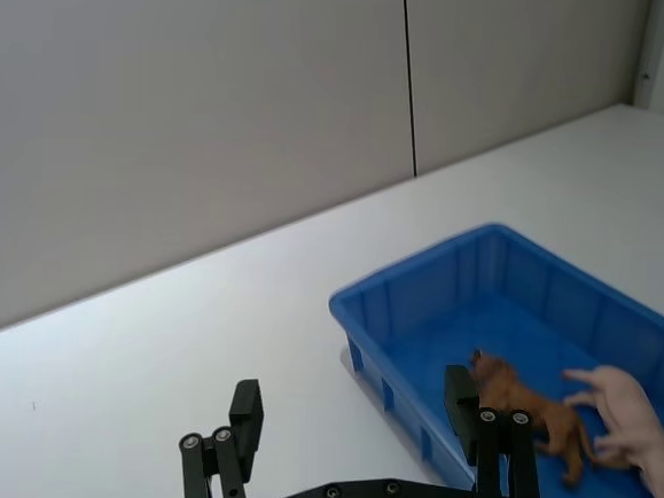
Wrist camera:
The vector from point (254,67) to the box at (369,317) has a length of 12.2 inches.
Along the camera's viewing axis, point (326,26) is 20.1 inches out.
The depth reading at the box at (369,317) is 14.9 inches.
